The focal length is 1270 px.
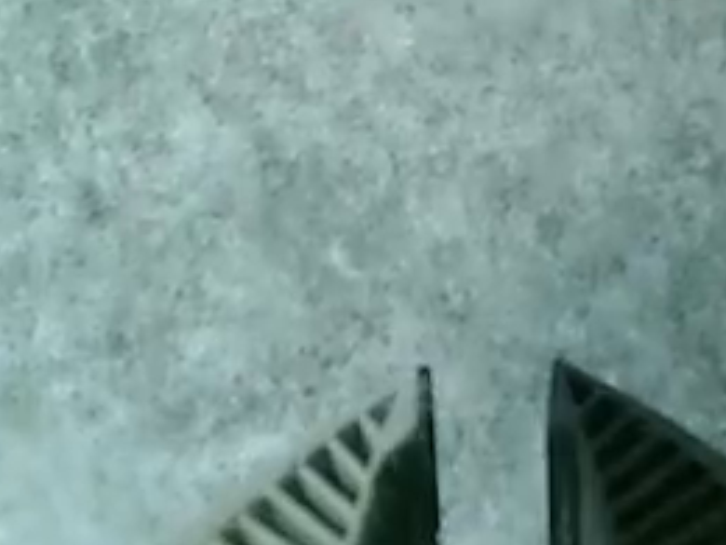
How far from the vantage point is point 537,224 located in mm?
135

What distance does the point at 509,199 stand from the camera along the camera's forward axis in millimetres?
136

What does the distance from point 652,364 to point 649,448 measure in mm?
26

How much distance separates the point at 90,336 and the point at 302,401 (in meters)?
0.03

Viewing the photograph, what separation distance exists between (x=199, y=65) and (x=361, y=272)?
31 mm

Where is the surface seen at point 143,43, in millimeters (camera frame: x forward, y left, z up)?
(151, 25, 27)

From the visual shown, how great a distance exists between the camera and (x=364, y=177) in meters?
0.14

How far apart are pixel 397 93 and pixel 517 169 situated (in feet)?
0.05

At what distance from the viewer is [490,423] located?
0.442 ft

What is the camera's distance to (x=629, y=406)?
0.11m

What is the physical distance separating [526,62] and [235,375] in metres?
0.05

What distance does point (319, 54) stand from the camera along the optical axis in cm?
14.4

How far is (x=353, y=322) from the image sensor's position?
0.14 meters

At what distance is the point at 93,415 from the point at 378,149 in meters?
0.04

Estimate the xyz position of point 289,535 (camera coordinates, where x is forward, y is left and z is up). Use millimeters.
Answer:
(103, 6, -20)

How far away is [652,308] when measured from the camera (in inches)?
5.12

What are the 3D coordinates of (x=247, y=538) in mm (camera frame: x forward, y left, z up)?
(104, 9, -21)

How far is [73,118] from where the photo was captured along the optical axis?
0.15 m
